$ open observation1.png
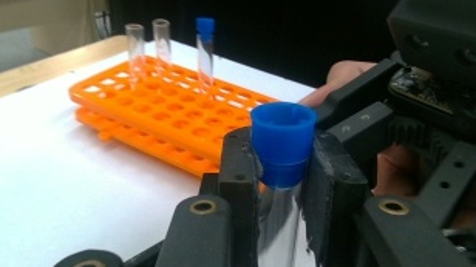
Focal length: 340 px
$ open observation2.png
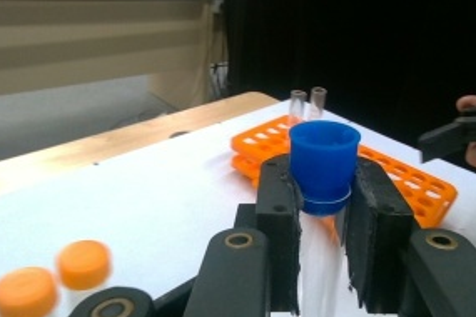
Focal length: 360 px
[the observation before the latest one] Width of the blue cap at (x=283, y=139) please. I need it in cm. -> 1.7 cm
